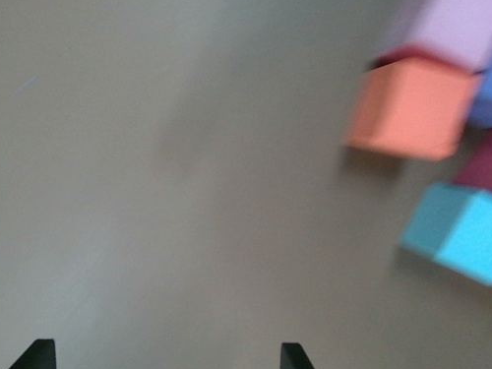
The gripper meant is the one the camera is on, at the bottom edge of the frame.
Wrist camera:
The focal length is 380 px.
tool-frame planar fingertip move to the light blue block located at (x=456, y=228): Right 22.3 centimeters / up 4.2 centimeters.
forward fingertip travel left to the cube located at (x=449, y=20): 12.6 centimeters.
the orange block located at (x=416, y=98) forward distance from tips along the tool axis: 12.0 centimeters.
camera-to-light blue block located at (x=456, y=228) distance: 30.6 centimeters.
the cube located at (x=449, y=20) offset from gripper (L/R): Right 19.4 centimeters.
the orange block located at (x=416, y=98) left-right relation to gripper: Right.
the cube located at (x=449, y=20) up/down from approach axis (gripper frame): Up 19.5 centimeters.
